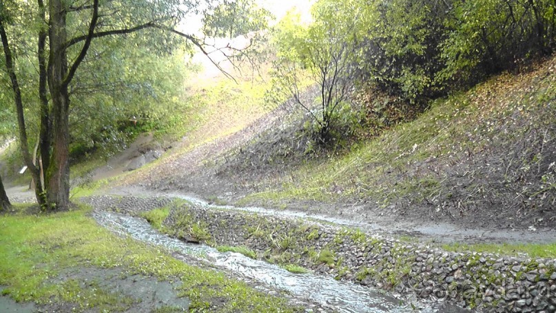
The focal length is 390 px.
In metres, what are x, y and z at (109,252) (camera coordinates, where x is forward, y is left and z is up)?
(11.02, 4.82, -2.75)

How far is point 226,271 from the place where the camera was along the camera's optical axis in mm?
10148

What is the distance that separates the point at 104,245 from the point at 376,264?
8.14 metres

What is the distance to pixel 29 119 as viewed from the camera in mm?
21359

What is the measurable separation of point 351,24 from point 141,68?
1689 centimetres

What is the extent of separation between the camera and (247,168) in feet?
76.6

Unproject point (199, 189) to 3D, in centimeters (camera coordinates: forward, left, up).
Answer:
(2319, 472, -197)

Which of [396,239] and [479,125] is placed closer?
[396,239]

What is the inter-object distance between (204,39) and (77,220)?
8976mm

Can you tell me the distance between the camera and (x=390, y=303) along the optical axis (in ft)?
26.7

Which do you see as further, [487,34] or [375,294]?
[487,34]

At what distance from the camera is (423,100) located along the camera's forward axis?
19000mm

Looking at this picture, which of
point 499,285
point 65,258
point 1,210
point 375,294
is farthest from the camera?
point 1,210

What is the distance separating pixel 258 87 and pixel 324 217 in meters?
29.9

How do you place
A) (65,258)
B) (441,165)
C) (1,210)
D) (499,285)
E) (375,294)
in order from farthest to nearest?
(1,210) > (441,165) > (65,258) > (375,294) > (499,285)

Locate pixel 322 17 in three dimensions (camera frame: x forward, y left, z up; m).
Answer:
(18.09, -2.07, 6.52)

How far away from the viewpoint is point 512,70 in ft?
49.9

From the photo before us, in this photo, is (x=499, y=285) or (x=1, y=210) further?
(x=1, y=210)

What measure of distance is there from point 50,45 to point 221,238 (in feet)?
36.5

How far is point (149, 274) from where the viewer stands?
9.12 metres

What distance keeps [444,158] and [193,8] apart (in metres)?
10.3

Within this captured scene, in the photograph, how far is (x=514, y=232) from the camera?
902 cm

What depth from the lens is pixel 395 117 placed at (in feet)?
64.3
